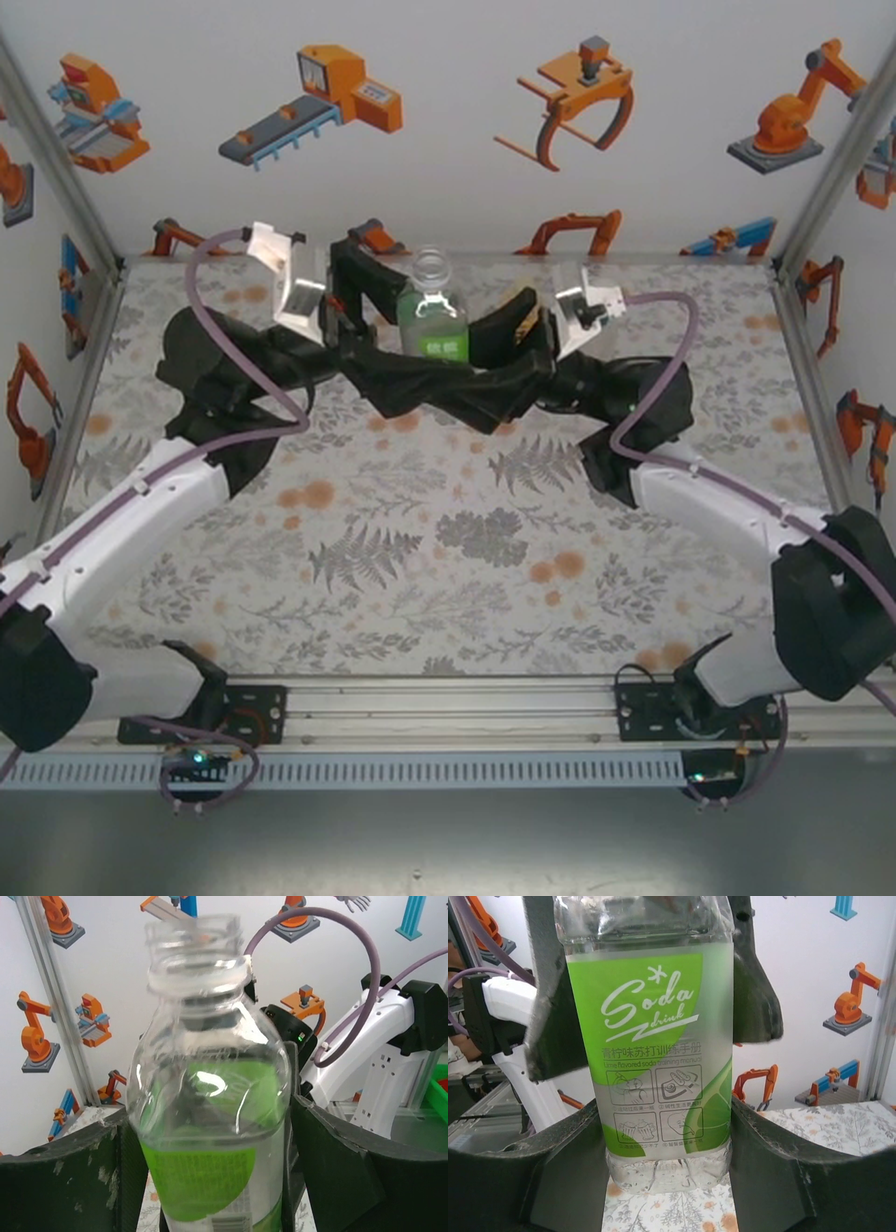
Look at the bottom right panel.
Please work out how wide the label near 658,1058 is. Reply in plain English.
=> The real width of the label near 658,1058 is roughly 5.0 cm.
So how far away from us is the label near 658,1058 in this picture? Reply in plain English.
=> The label near 658,1058 has a depth from the camera of 9.1 cm.
